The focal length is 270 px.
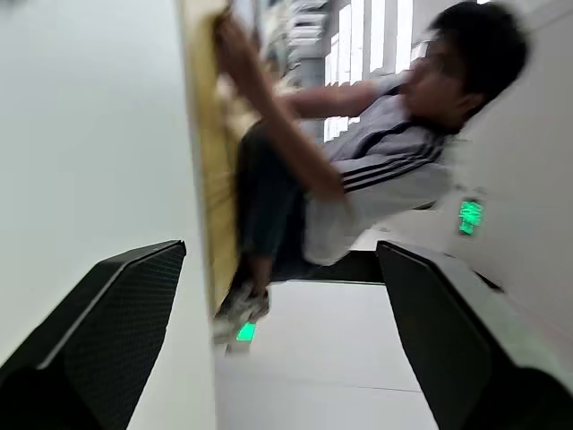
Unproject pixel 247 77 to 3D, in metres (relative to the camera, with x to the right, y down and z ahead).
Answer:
(-0.068, -0.286, 0.506)

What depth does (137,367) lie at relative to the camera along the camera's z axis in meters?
0.07

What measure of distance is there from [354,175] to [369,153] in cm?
9.2

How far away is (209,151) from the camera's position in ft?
1.41

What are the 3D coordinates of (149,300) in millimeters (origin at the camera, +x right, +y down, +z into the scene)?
(-39, 20, 80)

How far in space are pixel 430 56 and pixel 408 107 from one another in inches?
4.50

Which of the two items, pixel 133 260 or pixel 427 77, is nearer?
pixel 133 260

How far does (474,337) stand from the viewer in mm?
55

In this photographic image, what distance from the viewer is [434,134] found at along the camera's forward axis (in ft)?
2.27

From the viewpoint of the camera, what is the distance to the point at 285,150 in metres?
0.60

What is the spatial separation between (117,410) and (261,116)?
55.9cm

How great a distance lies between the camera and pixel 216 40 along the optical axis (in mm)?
458

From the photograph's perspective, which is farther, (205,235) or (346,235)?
(346,235)

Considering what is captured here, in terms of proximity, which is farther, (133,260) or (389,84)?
(389,84)

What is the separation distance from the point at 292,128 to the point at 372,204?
26.9 centimetres

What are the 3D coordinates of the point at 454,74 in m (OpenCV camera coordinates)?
(0.374, -0.345, 0.598)

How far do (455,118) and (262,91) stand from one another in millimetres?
487

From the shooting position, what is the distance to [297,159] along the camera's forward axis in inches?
24.24

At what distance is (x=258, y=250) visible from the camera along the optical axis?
2.214 ft

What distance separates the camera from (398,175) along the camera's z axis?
0.65 meters

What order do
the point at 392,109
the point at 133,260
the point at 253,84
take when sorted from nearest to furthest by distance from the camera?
the point at 133,260 < the point at 253,84 < the point at 392,109

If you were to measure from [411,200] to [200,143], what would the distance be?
0.52 m

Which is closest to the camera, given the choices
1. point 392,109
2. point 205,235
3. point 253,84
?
point 205,235
